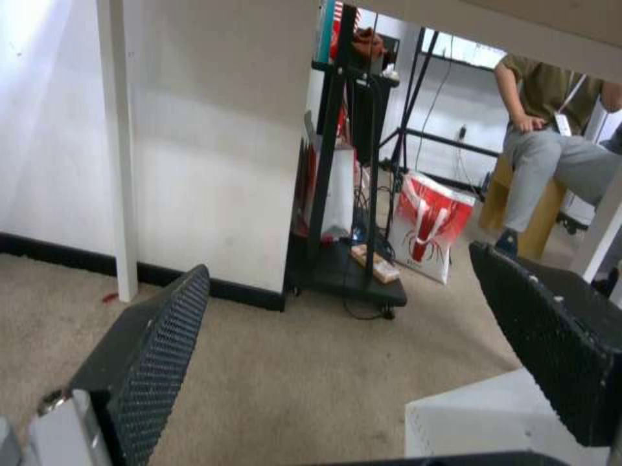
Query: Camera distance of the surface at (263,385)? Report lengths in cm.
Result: Depth: 74.8 centimetres.
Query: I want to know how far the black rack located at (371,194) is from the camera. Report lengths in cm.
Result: The black rack located at (371,194) sits about 100.8 centimetres away.
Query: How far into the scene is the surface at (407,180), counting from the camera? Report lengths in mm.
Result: Looks like 1360 millimetres.
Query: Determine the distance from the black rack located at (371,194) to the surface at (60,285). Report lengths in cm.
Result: Somewhere around 91.7 centimetres.
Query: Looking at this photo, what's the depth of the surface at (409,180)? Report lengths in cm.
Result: Maybe 135.6 centimetres.
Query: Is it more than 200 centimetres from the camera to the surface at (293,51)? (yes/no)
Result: No
